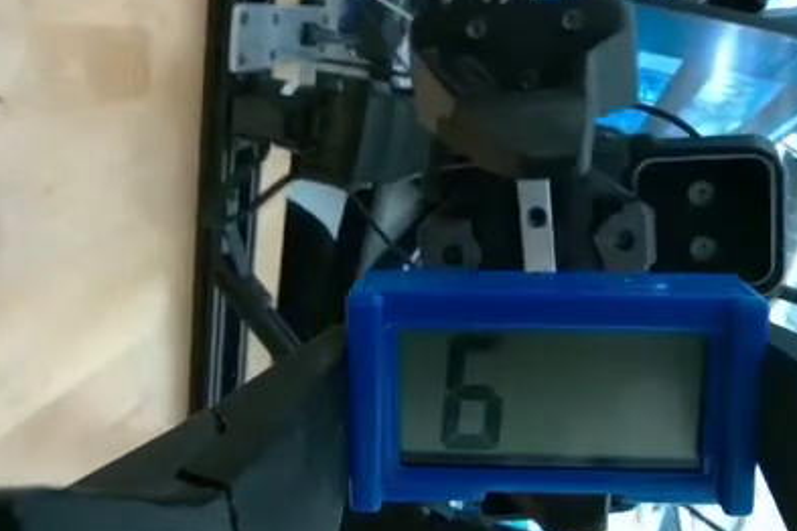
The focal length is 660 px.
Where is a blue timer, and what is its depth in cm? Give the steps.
Location: (548, 384)
Edge pixels: (350, 389), (756, 393)
Size in pixels = √((756 - 350)² + (393 - 389)²) = 406 px
Actual size ≈ 5.8 cm
Distance from the camera = focal length × actual size / size in pixels = 660 × 5.8 / 406 = 9.4 cm
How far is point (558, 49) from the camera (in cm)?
17.1
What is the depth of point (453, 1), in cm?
19.4
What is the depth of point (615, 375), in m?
0.099
